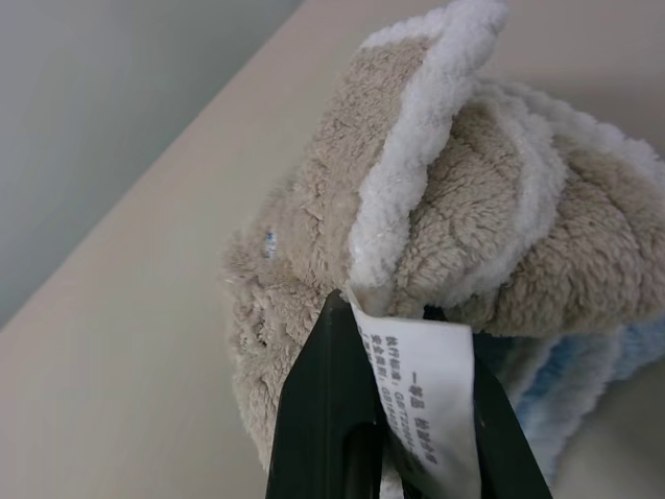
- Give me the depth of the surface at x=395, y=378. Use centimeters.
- 6.1 cm.
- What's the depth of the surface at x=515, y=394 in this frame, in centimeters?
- 11.9 cm.
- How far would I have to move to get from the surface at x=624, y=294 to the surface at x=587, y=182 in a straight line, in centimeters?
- 2.4 cm.
